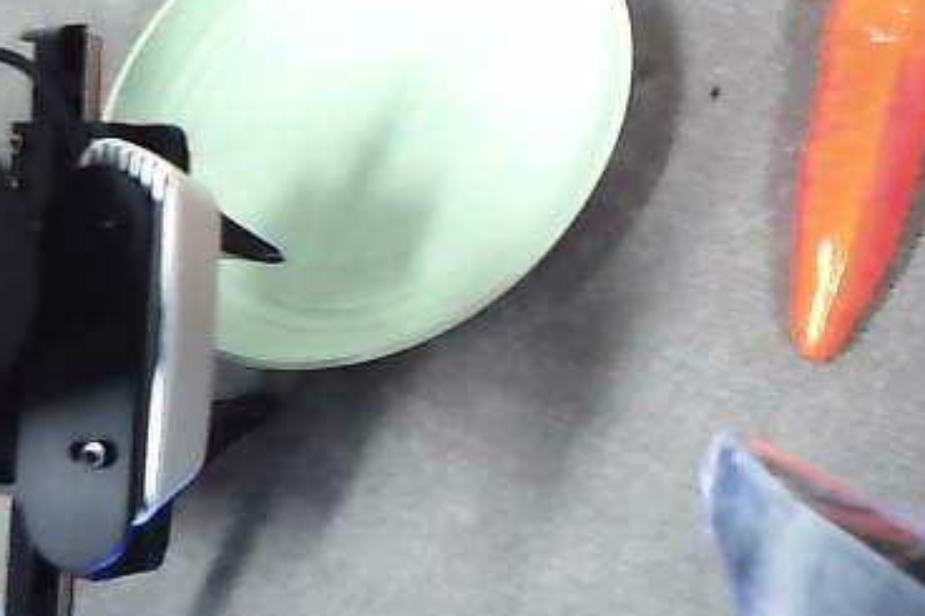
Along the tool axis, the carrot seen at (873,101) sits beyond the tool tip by 18.9 cm.
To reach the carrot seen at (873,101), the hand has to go right.
